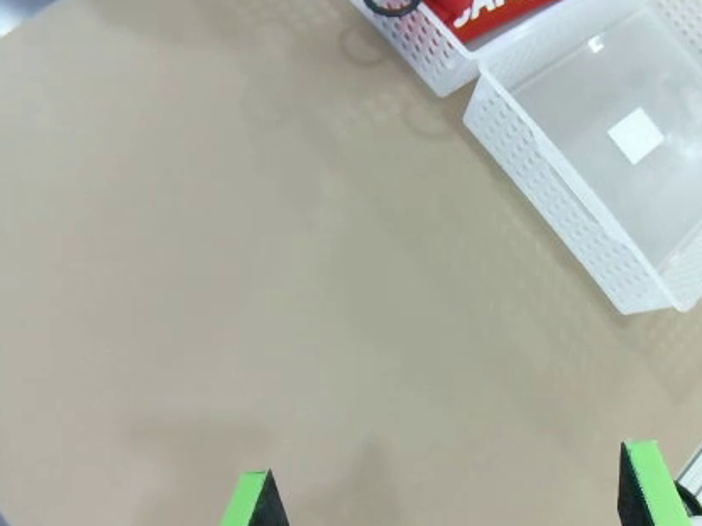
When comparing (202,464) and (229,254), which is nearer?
(202,464)

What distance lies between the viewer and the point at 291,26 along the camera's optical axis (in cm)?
45.2

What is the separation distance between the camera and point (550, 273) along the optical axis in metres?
0.427

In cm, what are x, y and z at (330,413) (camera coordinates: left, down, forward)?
(1.4, 9.5, 37.9)

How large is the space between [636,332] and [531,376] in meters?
0.097

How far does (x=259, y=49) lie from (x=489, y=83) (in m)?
0.176

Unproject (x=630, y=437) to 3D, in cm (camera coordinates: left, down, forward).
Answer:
(-20.3, 12.6, 40.3)

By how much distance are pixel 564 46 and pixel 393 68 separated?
0.145m

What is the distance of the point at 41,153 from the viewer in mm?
397

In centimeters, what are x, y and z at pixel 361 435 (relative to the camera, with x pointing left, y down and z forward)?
(-0.6, 10.9, 37.8)

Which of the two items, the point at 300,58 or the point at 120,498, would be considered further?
the point at 300,58

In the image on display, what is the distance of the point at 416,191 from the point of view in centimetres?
42.9

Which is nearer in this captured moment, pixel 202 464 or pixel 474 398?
pixel 202 464

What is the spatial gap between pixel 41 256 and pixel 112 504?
16.8cm

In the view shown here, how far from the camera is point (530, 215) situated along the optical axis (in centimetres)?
43.7

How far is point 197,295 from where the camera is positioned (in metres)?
0.387

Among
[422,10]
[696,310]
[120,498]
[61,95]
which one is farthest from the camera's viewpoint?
[696,310]

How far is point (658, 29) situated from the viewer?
0.514 metres

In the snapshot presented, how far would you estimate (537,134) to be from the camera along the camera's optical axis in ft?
1.221

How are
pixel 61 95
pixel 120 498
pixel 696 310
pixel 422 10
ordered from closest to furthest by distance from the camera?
pixel 120 498
pixel 422 10
pixel 61 95
pixel 696 310

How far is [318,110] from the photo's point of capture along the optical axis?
43.5 centimetres

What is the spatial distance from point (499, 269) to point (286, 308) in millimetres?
151

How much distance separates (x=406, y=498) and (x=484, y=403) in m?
0.082
